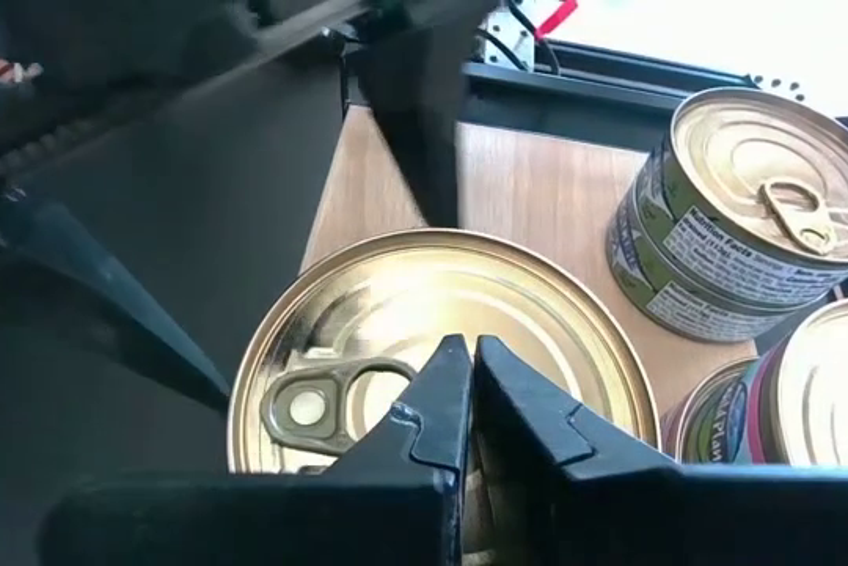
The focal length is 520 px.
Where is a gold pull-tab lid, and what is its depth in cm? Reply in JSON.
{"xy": [804, 222], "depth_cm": 17.4}
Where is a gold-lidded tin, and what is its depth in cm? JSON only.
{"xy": [773, 206], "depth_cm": 17.8}
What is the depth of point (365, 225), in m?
0.231
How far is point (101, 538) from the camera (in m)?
0.035
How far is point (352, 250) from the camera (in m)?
0.117
